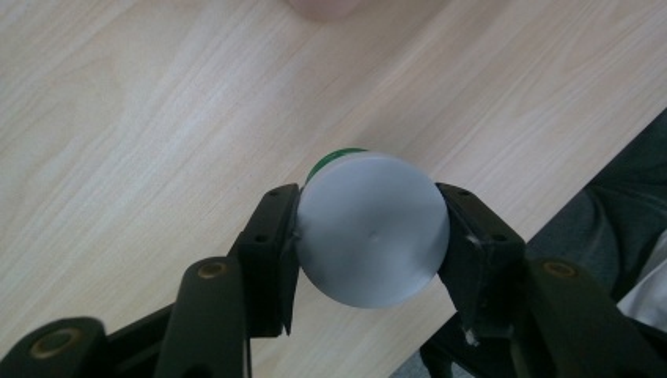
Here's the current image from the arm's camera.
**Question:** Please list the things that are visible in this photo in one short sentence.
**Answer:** The photo shows a black gripper, a round object with a grey top and a green edge, a light wood-grain surface, and some dark fabric.

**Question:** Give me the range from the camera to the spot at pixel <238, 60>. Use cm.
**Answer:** 18.2 centimeters.

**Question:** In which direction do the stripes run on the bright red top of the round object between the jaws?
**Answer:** The top is plain grey, not striped red.

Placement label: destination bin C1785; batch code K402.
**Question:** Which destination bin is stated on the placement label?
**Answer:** Bin C1785.

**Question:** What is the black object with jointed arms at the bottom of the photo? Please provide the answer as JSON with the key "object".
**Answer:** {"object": "gripper"}

